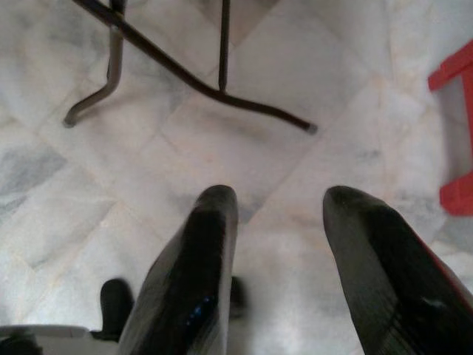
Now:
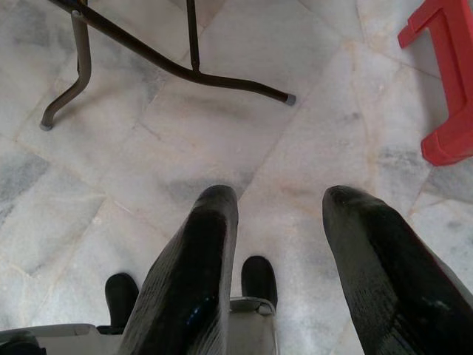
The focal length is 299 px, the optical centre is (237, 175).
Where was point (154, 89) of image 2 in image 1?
[177, 100]
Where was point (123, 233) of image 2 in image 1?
[129, 240]
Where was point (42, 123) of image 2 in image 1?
[65, 120]
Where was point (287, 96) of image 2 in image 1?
[309, 125]
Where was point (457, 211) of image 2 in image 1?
[469, 266]
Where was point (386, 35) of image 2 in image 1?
[415, 76]
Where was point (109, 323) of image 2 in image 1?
[101, 328]
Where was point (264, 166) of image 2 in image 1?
[277, 192]
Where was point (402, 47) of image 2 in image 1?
[431, 90]
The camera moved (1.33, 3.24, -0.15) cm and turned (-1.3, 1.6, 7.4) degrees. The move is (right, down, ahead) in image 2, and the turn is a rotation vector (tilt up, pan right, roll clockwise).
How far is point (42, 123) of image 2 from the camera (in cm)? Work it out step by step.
Match in image 1: (65, 120)
Lens distortion: small
Without the rotation = (65, 120) rotated by (1.3, -1.6, -7.4) degrees = (47, 136)
Shift in y = 136 - 123 = 13 px
Pixels from centre = 136 - 175 = -39 px
Depth = (focal length × move down - pixels from centre × move ahead) / shift = (299 × 3.24 - (-39) × (-0.15)) / 13 = (968.76 - 5.85) / 13 = 962.91 / 13 = 74.1 cm
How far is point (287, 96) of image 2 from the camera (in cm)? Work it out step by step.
Match in image 1: (309, 125)
Lens distortion: small
Without the rotation = (309, 125) rotated by (1.3, -1.6, -7.4) degrees = (293, 110)
Shift in y = 110 - 96 = 14 px
Pixels from centre = 110 - 175 = -65 px
Depth = (focal length × move down - pixels from centre × move ahead) / shift = (299 × 3.24 - (-65) × (-0.15)) / 14 = (968.76 - 9.75) / 14 = 959.01 / 14 = 68.5 cm
